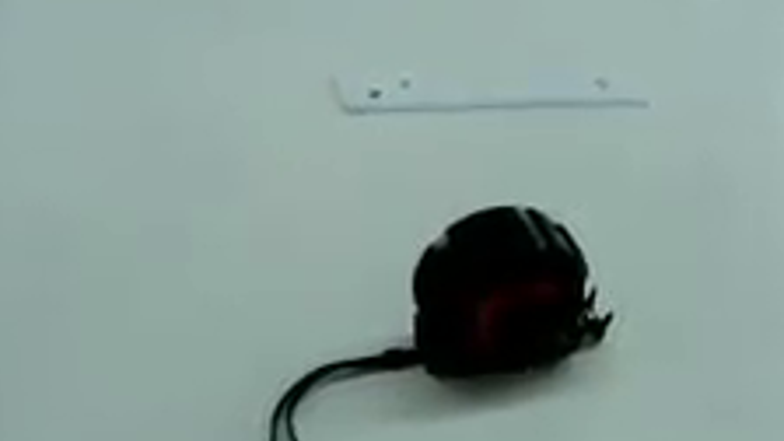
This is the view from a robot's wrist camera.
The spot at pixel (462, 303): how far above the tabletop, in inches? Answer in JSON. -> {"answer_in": 2.2}
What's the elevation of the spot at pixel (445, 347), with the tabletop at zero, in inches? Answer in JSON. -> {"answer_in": 1.0}
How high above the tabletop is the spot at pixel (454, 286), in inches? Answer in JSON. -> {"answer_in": 2.4}
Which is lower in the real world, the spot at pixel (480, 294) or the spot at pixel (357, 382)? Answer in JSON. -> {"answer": "spot at pixel (357, 382)"}
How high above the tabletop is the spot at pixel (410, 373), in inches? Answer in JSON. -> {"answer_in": 0.0}
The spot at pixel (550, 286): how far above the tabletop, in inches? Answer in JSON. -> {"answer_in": 2.6}
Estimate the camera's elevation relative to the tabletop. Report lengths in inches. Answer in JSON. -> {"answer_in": 11.6}
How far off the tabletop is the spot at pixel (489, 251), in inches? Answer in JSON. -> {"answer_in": 3.1}
